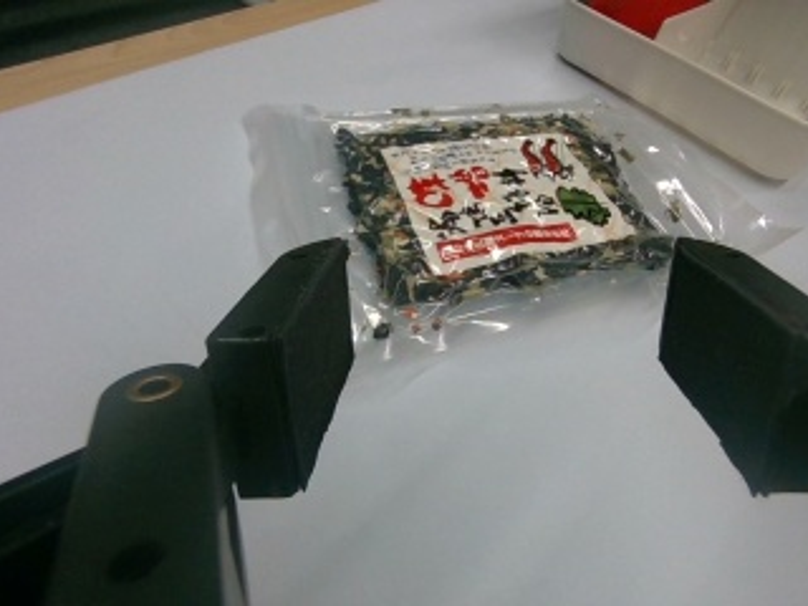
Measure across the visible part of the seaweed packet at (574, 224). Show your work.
Actual size: about 30.4 cm
Endpoints: (258, 232), (766, 220)
Size in pixels = sqrt((766 - 258)^2 + (232 - 220)^2) = 508 px
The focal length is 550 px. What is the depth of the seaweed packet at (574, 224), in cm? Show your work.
Distance from the camera = focal length * actual size / size in pixels = 550 * 30.4 / 508 = 32.9 cm
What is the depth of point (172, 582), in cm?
4.6
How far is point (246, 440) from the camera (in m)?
0.076
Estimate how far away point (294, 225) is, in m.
0.278
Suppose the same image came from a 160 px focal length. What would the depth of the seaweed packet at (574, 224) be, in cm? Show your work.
Distance from the camera = focal length * actual size / size in pixels = 160 * 30.4 / 508 = 9.6 cm
